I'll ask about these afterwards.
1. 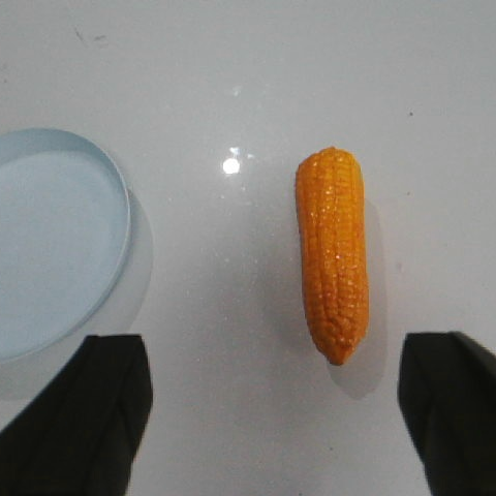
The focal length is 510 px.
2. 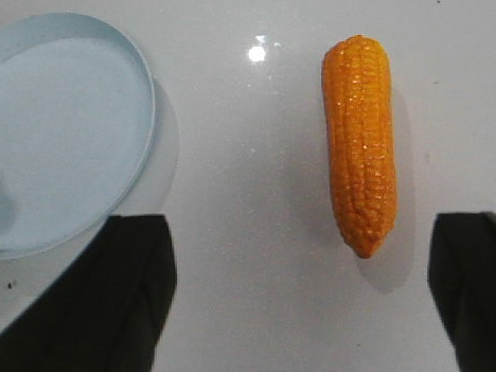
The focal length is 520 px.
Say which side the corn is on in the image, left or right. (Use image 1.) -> right
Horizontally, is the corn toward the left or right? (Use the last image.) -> right
